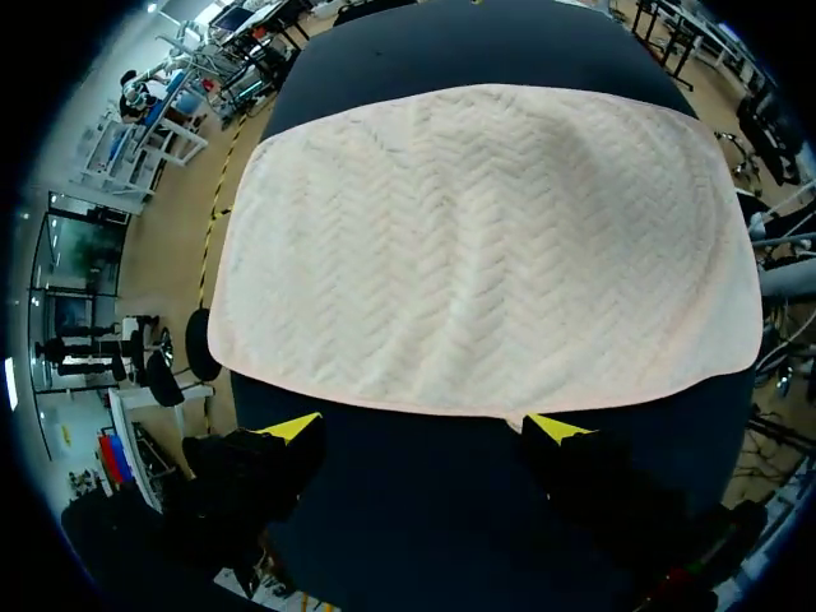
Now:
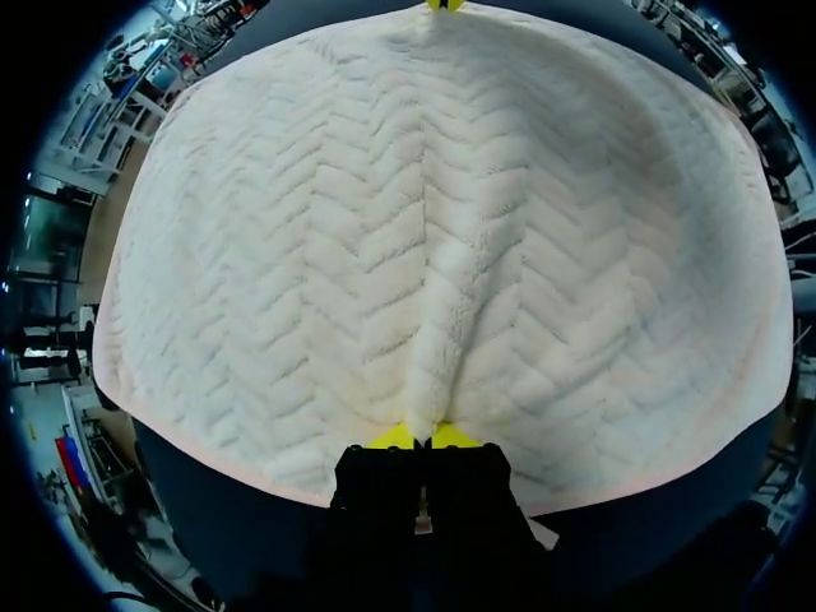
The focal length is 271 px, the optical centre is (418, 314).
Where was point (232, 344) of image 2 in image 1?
[342, 318]
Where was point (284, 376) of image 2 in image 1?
[374, 333]
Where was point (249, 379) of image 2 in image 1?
[352, 336]
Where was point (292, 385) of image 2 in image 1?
[378, 337]
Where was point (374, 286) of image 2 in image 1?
[421, 287]
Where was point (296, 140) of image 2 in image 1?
[373, 207]
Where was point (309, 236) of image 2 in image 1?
[387, 263]
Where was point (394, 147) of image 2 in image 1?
[428, 215]
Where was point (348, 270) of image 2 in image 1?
[409, 280]
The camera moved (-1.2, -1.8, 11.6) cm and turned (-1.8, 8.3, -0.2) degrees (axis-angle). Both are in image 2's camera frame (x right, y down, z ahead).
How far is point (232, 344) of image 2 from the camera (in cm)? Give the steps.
Same point in image 1: (342, 318)
Lens distortion: too large to triangulate
Depth by eye: about 10.6 cm
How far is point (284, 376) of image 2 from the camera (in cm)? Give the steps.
Same point in image 1: (374, 333)
Lens distortion: too large to triangulate
Depth by eye: about 10.4 cm
